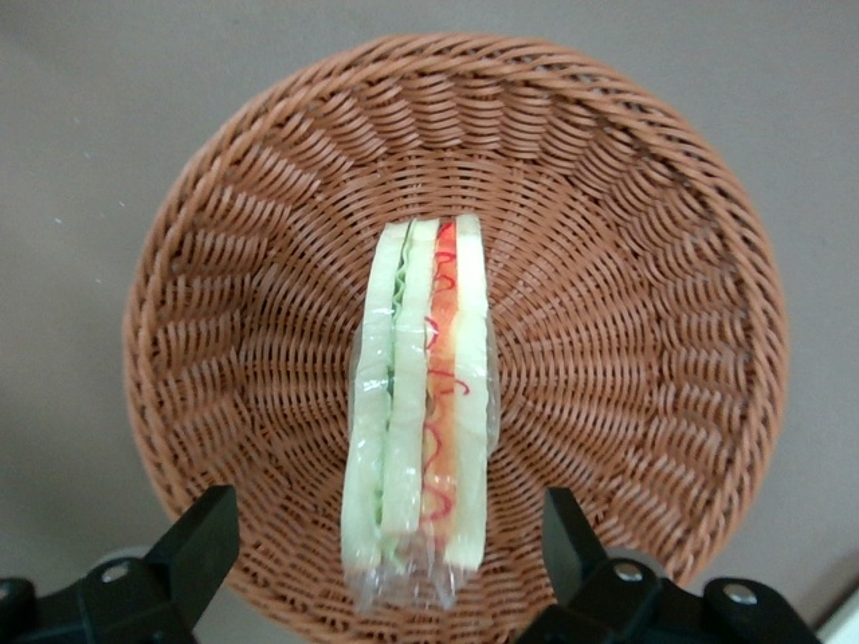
<question>To set a sponge in the same half of the image as the part of the basket at (644, 404), should the robot put it in the right or left half?</question>
<answer>right</answer>
<question>Sorting the image centre and the basket at (644, 404) by x descending, which comes first, the centre or the object?</question>
<answer>the object</answer>
